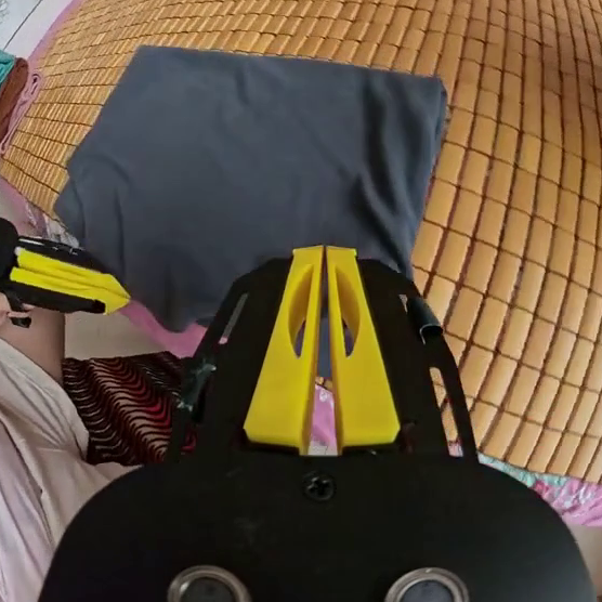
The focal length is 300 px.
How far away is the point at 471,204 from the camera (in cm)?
21.3

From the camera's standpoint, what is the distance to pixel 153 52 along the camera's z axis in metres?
0.319

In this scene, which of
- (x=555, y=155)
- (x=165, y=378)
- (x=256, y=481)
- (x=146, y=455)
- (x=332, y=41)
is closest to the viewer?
(x=256, y=481)

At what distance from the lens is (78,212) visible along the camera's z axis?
1.081 ft

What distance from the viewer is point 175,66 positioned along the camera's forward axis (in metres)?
0.306

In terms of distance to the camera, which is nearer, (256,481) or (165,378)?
(256,481)

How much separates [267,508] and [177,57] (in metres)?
0.472

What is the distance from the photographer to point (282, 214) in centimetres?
25.2

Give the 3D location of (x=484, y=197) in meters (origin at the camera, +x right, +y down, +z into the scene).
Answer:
(0.152, -0.081, 0.211)

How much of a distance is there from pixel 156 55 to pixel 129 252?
0.977ft

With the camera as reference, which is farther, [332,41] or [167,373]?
[167,373]

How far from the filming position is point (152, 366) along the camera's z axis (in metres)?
0.485

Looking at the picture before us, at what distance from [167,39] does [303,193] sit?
380mm

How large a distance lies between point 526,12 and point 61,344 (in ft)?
2.573

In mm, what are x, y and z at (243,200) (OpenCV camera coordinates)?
(-54, -89, 262)

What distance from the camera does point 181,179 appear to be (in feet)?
0.926

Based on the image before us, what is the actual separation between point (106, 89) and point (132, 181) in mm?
229

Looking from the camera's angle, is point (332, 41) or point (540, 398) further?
point (332, 41)

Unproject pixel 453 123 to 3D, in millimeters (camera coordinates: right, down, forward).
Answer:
(135, -152, 216)

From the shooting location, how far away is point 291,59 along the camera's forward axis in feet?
0.850

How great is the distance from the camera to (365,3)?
0.807 feet

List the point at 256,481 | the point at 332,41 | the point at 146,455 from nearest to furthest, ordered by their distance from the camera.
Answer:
the point at 256,481, the point at 332,41, the point at 146,455

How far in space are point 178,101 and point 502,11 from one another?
42.0cm
